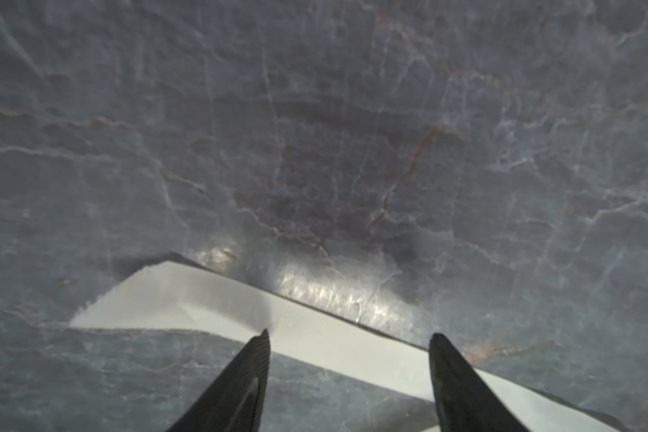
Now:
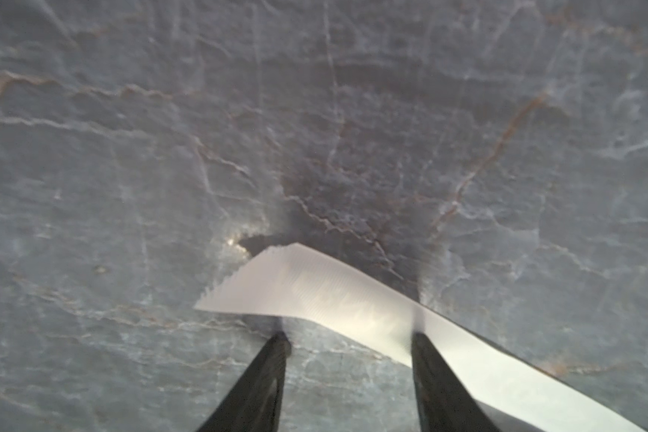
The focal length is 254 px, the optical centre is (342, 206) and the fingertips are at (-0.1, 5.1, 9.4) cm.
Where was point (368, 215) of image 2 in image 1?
[311, 222]
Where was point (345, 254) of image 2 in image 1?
[293, 257]
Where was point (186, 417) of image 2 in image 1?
[150, 426]
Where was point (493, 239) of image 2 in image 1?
[417, 239]
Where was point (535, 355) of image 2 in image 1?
[466, 340]
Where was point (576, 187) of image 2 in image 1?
[476, 195]
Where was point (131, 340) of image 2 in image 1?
[94, 350]
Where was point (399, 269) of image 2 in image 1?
[341, 269]
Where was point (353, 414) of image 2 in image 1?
[312, 409]
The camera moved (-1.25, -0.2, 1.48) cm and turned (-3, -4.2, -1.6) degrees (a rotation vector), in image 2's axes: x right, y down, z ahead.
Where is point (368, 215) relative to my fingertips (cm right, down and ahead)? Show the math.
Same point in image 1: (311, 222)
Lens distortion: small
With the camera's turn undone = (311, 222) rotated by (3, 4.2, 1.6) degrees = (330, 208)
Shift in x = 330 - 368 = -38 px
Pixels from centre = 330 - 342 = -12 px
Depth = (focal length * move right - pixels from centre * move ahead) / shift = (254 * (-1.25) - (-12) * 1.48) / (-38) = (-317.5 - (-17.76)) / (-38) = -299.74 / (-38) = 7.9 cm
Right of the camera = (x - centre x) * depth / focal length = (368 - 342) * 7.9 / 254 = 0.8 cm
Down from the camera = (y - centre y) * depth / focal length = (215 - 206) * 7.9 / 254 = 0.3 cm
From the fingertips = (right, down, depth) - fingertips = (0.8, 0.3, 7.9) - (-0.1, 5.1, 9.4) = (0.9, -4.8, -1.5) cm
Between the fingers? no
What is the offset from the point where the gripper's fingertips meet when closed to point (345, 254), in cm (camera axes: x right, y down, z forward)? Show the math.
Same point in image 1: (293, 257)
Lens distortion: small
With the camera's turn undone = (293, 257) rotated by (3, 4.2, 1.6) degrees = (311, 242)
Shift in x = 311 - 345 = -34 px
Pixels from centre = 311 - 342 = -31 px
Depth = (focal length * move right - pixels from centre * move ahead) / shift = (254 * (-1.25) - (-31) * 1.48) / (-34) = (-317.5 - (-45.88)) / (-34) = -271.62 / (-34) = 8.0 cm
Right of the camera = (x - centre x) * depth / focal length = (345 - 342) * 8.0 / 254 = 0.1 cm
Down from the camera = (y - centre y) * depth / focal length = (254 - 206) * 8.0 / 254 = 1.5 cm
From the fingertips = (right, down, depth) - fingertips = (0.1, 1.5, 8.0) - (-0.1, 5.1, 9.4) = (0.2, -3.6, -1.4) cm
Between the fingers? no
